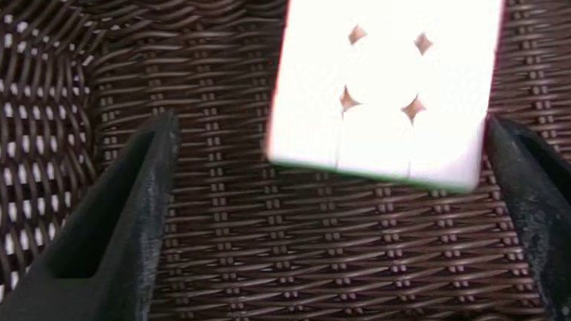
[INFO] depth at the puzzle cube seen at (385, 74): 0.140 m
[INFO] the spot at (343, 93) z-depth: 0.141 m
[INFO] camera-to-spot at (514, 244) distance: 0.189 m
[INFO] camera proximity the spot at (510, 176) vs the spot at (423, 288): The spot at (510, 176)
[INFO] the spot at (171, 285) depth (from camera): 0.200 m
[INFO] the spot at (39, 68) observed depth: 0.182 m
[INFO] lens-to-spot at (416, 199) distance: 0.193 m
